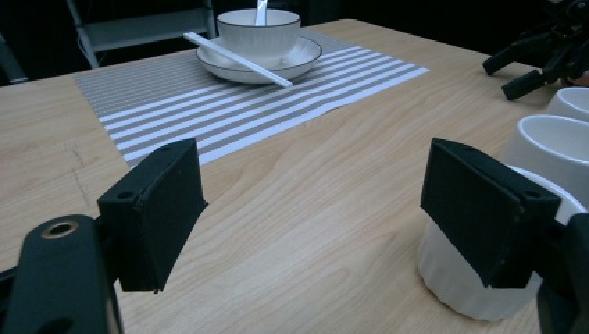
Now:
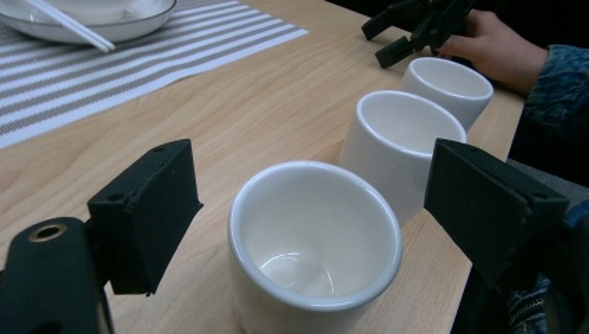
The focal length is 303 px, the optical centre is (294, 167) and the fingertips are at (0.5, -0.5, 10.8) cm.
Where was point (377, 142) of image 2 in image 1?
[545, 153]
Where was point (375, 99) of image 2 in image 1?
[535, 121]
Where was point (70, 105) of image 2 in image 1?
[258, 127]
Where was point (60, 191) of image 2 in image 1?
[271, 184]
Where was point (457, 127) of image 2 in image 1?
out of view
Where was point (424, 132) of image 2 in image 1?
[585, 148]
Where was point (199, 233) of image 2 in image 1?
[376, 222]
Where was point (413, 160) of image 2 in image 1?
[581, 167]
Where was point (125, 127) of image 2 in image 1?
[301, 143]
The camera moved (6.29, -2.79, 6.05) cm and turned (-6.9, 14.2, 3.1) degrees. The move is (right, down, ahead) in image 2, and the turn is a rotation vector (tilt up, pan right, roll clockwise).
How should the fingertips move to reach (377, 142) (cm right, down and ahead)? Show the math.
Match in image 1: (545, 153)
Lens distortion: small
With the camera's turn undone = (545, 153) rotated by (6.9, -14.2, -3.1) degrees = (439, 111)
Disparity in x = 439 - 377 = 62 px
Pixels from centre = 439 - 294 = 145 px
Depth = (focal length * move right - pixels from centre * move ahead) / disparity = (303 * 6.29 - 145 * 6.05) / 62 = (1905.87 - 877.25) / 62 = 1028.62 / 62 = 16.6 cm
Right of the camera = (x - centre x) * depth / focal length = (377 - 294) * 16.6 / 303 = 4.5 cm
Down from the camera = (y - centre y) * depth / focal length = (142 - 167) * 16.6 / 303 = -1.4 cm
Offset = (right, down, depth) - fingertips = (4.5, -1.4, 16.6) - (0.5, -0.5, 10.8) = (4.0, -0.9, 5.8) cm
If I closed now, would that point be between the fingertips? no
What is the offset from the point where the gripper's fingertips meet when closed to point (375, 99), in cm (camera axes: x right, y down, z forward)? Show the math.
Match in image 1: (535, 121)
Lens distortion: small
With the camera's turn undone = (535, 121) rotated by (6.9, -14.2, -3.1) degrees = (432, 82)
Disparity in x = 432 - 375 = 57 px
Pixels from centre = 432 - 294 = 138 px
Depth = (focal length * move right - pixels from centre * move ahead) / disparity = (303 * 6.29 - 138 * 6.05) / 57 = (1905.87 - 834.9) / 57 = 1070.97 / 57 = 18.8 cm
Right of the camera = (x - centre x) * depth / focal length = (375 - 294) * 18.8 / 303 = 5.0 cm
Down from the camera = (y - centre y) * depth / focal length = (99 - 167) * 18.8 / 303 = -4.2 cm
Offset = (right, down, depth) - fingertips = (5.0, -4.2, 18.8) - (0.5, -0.5, 10.8) = (4.5, -3.7, 8.0) cm
If I closed now, would that point be between the fingertips? no
